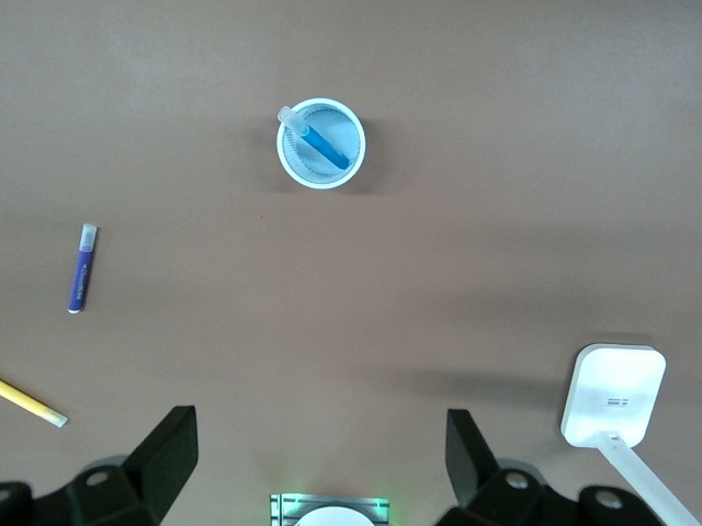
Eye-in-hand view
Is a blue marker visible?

Yes.

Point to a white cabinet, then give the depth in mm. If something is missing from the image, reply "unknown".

unknown

